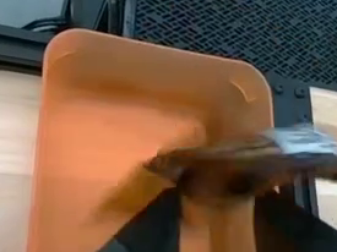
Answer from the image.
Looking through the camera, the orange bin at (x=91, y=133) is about 0.248 m away.
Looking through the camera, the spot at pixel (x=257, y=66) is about 0.684 m away.
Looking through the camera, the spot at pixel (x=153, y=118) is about 0.267 m away.
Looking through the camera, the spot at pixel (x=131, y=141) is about 0.257 m away.
